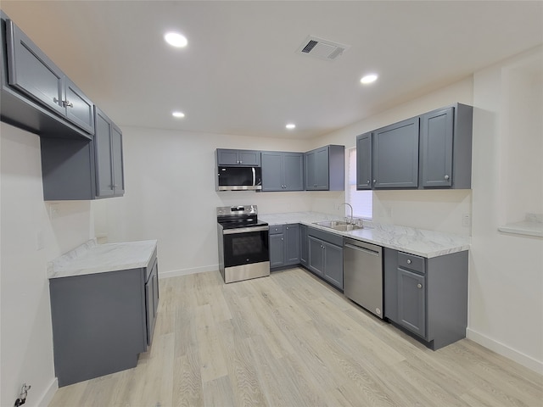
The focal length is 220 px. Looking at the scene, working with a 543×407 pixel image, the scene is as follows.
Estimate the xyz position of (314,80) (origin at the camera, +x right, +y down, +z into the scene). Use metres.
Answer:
(0.44, -1.26, 2.29)

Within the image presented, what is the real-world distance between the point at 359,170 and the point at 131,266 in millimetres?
3006

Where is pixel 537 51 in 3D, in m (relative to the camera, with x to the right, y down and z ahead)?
(2.17, -1.24, 1.81)

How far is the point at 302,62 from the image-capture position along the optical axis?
1.95 metres

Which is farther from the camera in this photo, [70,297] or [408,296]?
[408,296]

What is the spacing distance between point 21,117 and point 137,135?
2609 mm

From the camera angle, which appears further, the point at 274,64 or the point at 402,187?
the point at 402,187

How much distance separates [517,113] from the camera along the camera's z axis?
6.85 feet

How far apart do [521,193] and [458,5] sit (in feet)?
5.99

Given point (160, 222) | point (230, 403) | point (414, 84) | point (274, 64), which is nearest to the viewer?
point (230, 403)

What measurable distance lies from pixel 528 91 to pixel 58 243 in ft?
14.8

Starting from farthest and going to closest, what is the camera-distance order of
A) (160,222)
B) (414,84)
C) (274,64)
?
(160,222) → (414,84) → (274,64)

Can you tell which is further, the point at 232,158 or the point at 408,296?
the point at 232,158

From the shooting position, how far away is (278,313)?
2.78 m

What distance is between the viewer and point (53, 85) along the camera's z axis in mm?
1339

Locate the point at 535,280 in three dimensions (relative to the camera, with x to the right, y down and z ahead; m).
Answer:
(2.20, 0.64, 1.86)

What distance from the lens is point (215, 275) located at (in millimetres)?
4086

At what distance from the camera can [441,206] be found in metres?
2.55

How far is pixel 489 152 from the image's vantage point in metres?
2.10

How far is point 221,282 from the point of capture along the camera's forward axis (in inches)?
147

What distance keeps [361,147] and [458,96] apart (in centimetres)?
113

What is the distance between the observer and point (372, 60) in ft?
6.38

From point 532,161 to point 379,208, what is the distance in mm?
1568
